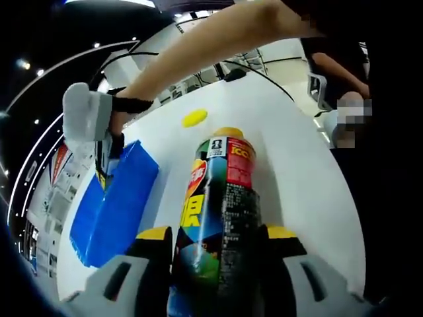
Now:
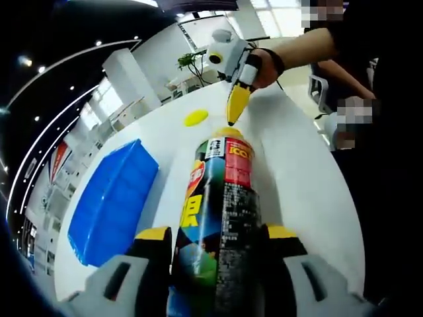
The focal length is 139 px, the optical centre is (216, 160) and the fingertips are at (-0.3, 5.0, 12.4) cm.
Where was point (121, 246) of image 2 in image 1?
[123, 246]
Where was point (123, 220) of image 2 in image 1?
[124, 221]
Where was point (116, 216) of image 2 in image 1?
[118, 217]
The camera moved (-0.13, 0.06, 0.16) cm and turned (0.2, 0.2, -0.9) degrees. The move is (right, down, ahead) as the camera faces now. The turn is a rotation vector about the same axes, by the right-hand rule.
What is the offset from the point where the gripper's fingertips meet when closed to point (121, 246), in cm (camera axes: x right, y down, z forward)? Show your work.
Match in image 1: (123, 246)
Lens distortion: too large to triangulate
Estimated depth ≈ 13.9 cm
Right of the camera ≈ -13.7 cm
Down from the camera ≈ 12.4 cm
From the fingertips = (right, down, depth) − fingertips = (-13.7, 12.4, 13.9) − (-0.3, 5.0, 12.4) = (-13.4, 7.4, 1.5) cm
Between the fingers? no
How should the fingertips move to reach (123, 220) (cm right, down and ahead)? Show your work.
Match in image 1: (124, 221)
Lens distortion: too large to triangulate
Estimated depth ≈ 15.9 cm
Right of the camera ≈ -13.8 cm
Down from the camera ≈ 8.8 cm
From the fingertips = (right, down, depth) − fingertips = (-13.8, 8.8, 15.9) − (-0.3, 5.0, 12.4) = (-13.5, 3.8, 3.5) cm
Between the fingers? no
